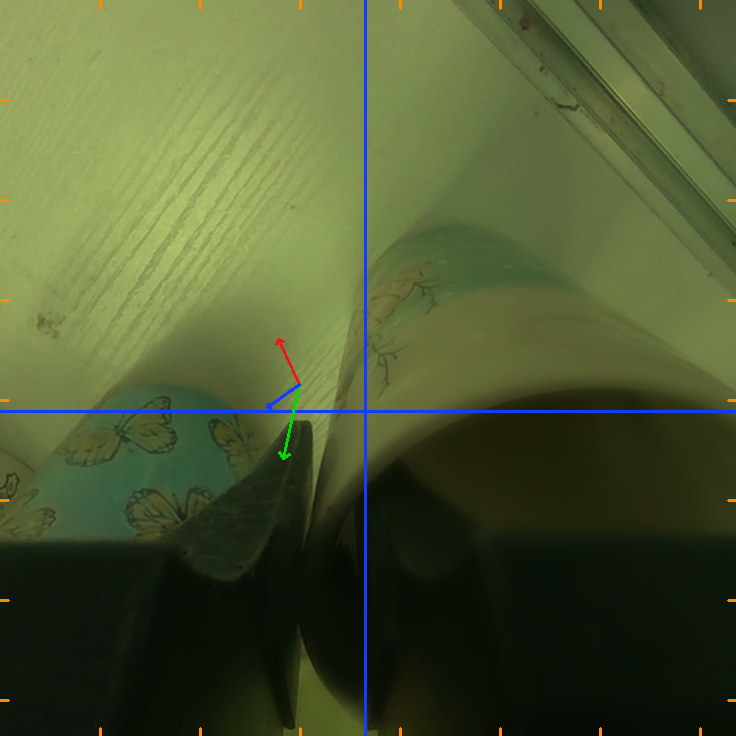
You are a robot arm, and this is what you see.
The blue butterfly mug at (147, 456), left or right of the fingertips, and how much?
61 mm to the left
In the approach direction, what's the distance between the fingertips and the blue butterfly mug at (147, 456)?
Roughly 21 mm
